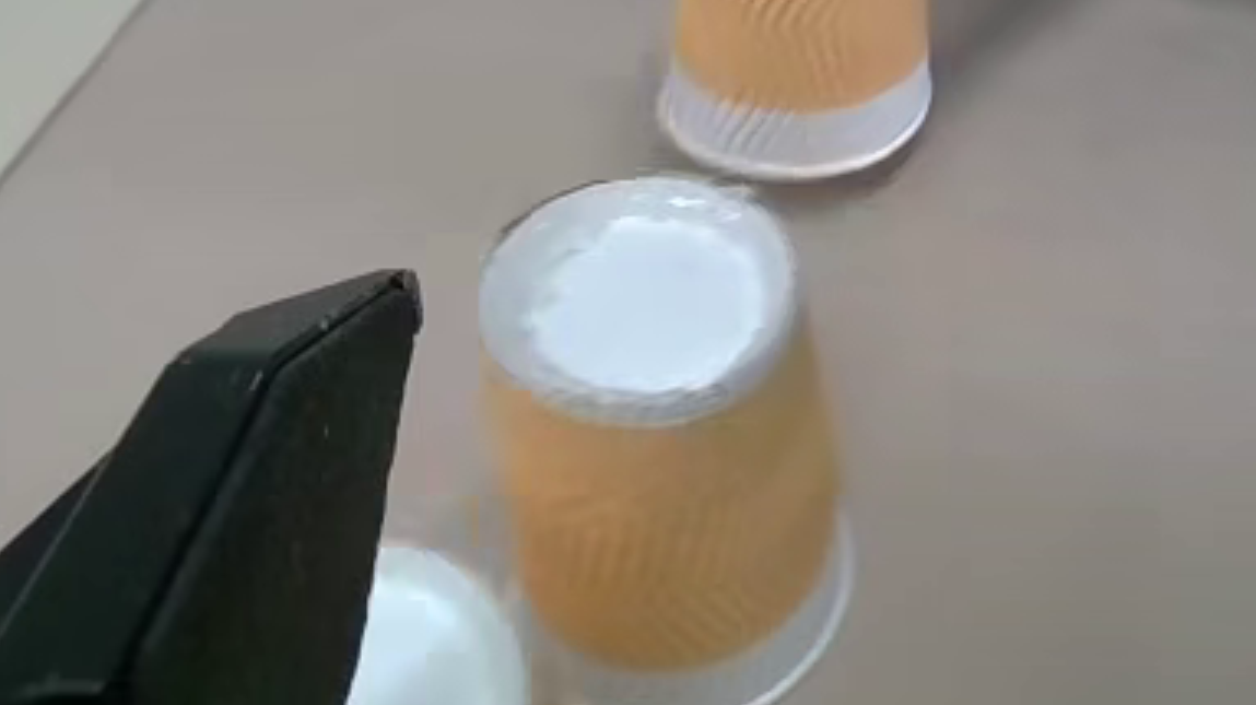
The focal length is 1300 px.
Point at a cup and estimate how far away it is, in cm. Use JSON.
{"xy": [664, 447], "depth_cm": 19.8}
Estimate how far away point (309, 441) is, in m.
0.077
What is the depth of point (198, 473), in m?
0.067
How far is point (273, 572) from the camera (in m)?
0.072
